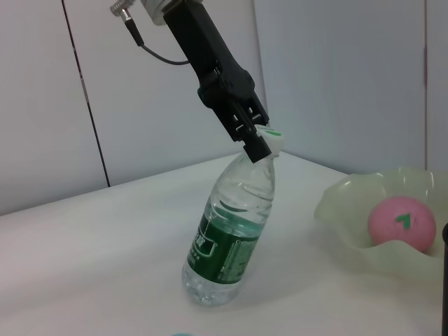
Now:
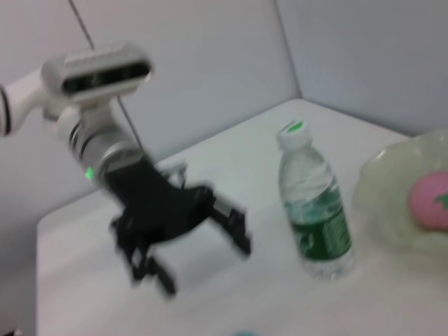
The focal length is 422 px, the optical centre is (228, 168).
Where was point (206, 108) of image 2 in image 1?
[176, 139]
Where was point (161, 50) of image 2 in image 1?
[141, 73]
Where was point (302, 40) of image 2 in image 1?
[277, 88]
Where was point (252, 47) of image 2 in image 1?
hidden
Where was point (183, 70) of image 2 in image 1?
[159, 97]
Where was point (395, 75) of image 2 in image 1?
[363, 120]
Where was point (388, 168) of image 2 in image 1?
[351, 194]
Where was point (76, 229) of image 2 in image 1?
[14, 234]
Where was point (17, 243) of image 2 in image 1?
out of view
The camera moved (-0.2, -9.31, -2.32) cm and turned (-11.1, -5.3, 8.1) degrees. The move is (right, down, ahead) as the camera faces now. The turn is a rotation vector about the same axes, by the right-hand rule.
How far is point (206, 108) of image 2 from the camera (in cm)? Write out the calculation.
Same point in image 1: (176, 139)
Lens distortion: small
Corrected for the turn = (176, 139) rotated by (11.1, 5.3, -8.1) degrees = (205, 61)
Disparity in y = 61 − 108 = -47 px
Pixels from centre = 61 − 168 = -107 px
Depth = (focal length × move down − pixels from centre × move ahead) / disparity = (422 × (-9.31) − (-107) × (-2.32)) / (-47) = (-3928.82 − 248.24) / (-47) = -4177.06 / (-47) = 88.9 cm
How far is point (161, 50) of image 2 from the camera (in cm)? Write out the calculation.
Same point in image 1: (141, 73)
Lens distortion: small
Corrected for the turn = (141, 73) rotated by (11.1, 5.3, -8.1) degrees = (158, -4)
Disparity in y = -4 − 50 = -54 px
Pixels from centre = -4 − 168 = -172 px
Depth = (focal length × move down − pixels from centre × move ahead) / disparity = (422 × (-9.31) − (-172) × (-2.32)) / (-54) = (-3928.82 − 399.04) / (-54) = -4327.86 / (-54) = 80.1 cm
